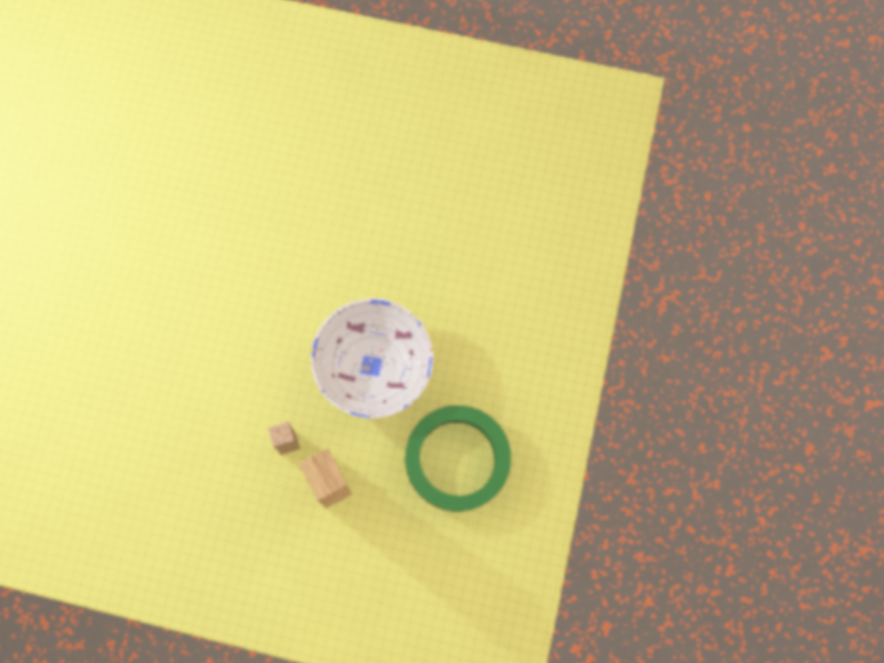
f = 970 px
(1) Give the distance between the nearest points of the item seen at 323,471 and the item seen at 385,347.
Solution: Around 4.6 centimetres.
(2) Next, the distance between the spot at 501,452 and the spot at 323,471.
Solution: Around 19.8 centimetres.
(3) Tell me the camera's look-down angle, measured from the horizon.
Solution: Around 76 deg.
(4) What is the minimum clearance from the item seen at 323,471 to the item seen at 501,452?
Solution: Around 5.9 centimetres.
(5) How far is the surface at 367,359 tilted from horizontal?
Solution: Around 0 deg.
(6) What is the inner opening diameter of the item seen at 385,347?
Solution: Around 11.8 centimetres.
